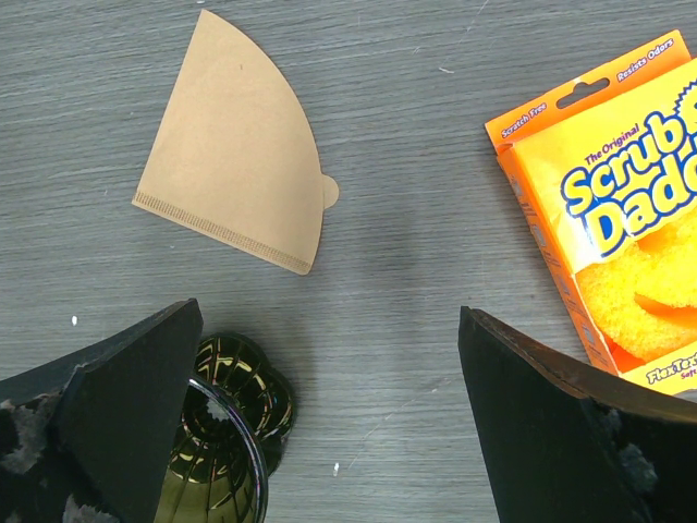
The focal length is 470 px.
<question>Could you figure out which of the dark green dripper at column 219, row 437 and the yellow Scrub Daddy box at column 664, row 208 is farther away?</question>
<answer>The dark green dripper is farther.</answer>
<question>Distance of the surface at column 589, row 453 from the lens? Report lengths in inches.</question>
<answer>The surface at column 589, row 453 sits about 3.0 inches away.</answer>
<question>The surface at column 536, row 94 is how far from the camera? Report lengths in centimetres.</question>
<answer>24.8 centimetres or so.</answer>
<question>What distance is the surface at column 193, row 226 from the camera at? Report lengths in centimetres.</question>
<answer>Approximately 27.6 centimetres.</answer>
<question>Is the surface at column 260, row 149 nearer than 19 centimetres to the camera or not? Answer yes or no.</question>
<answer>no</answer>
